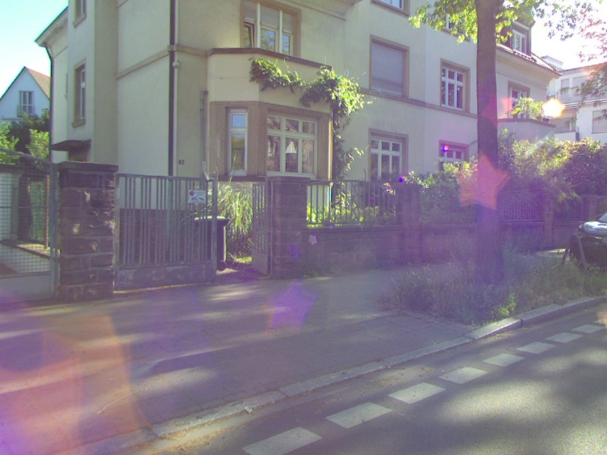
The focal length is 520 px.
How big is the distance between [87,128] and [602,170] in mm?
21057

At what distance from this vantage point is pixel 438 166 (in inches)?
787

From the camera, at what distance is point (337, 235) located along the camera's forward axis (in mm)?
10085

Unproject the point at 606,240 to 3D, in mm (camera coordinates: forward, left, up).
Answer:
(10401, -6411, -268)

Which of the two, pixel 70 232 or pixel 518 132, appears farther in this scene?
pixel 518 132

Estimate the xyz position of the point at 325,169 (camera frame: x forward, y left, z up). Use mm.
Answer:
(14833, -637, 1614)

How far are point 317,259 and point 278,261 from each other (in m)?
0.80

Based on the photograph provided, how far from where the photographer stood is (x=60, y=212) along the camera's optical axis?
7.31m

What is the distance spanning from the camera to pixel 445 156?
2055 cm

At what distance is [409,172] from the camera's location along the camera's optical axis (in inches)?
710

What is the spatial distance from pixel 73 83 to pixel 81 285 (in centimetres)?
1280

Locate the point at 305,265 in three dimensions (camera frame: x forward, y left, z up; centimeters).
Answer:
(962, -5, -67)

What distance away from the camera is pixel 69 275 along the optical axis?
7.19 metres

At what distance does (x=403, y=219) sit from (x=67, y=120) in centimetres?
1298

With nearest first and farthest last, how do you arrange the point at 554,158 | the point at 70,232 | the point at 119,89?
the point at 70,232 < the point at 119,89 < the point at 554,158

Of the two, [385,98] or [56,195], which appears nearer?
[56,195]

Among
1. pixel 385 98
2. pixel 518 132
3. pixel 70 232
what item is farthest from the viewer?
pixel 518 132

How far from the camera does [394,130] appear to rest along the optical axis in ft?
60.2

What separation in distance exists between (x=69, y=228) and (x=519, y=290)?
639 centimetres

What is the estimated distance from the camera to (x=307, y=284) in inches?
336

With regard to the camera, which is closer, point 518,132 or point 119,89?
point 119,89

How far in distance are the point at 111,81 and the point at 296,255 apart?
10380 millimetres

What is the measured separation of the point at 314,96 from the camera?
1419 centimetres
